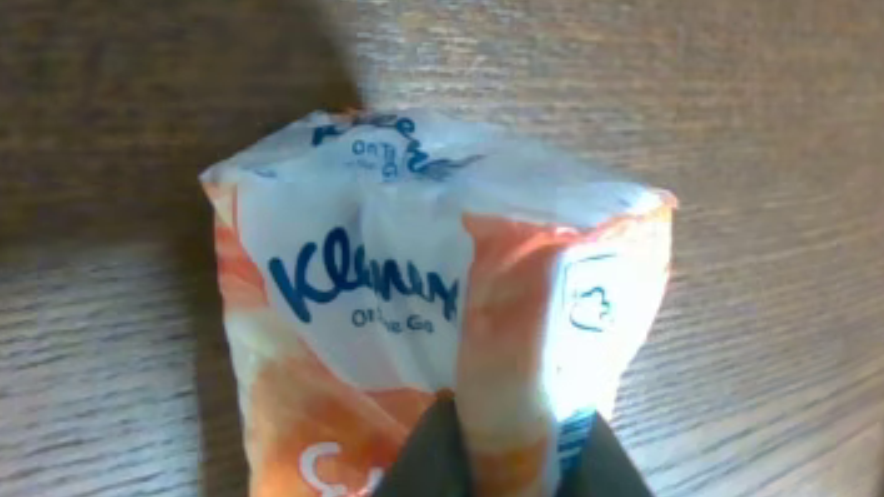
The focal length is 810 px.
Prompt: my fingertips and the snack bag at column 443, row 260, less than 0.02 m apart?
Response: No.

